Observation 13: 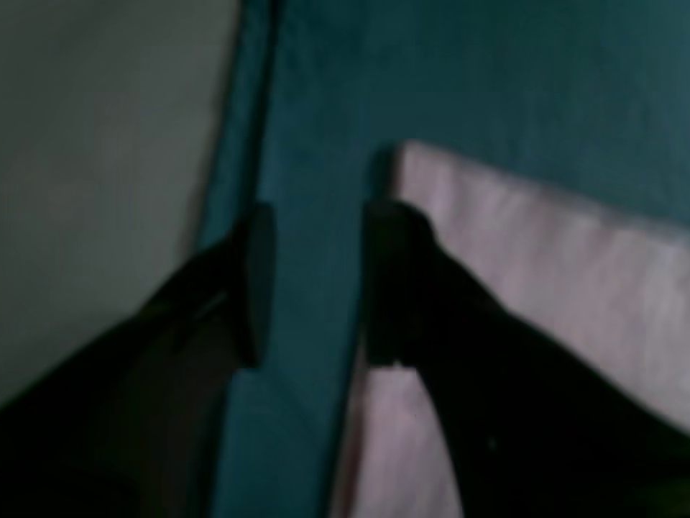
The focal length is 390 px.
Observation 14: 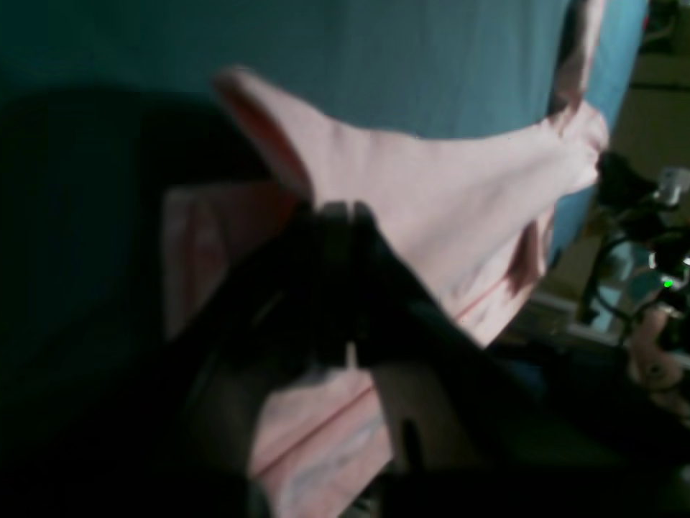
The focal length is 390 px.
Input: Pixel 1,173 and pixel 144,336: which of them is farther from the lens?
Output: pixel 144,336
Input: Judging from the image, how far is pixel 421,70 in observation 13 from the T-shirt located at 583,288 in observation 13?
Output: around 17.8 cm
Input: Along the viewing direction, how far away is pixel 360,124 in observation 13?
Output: around 20.6 cm
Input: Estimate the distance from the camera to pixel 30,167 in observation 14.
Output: around 8.5 cm
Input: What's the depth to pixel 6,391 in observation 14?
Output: around 9.2 cm
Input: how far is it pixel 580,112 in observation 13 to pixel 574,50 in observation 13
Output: around 4.2 cm
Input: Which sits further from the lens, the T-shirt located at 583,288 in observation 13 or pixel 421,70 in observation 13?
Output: the T-shirt located at 583,288 in observation 13
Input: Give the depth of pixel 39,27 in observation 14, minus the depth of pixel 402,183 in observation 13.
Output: -13.6 cm
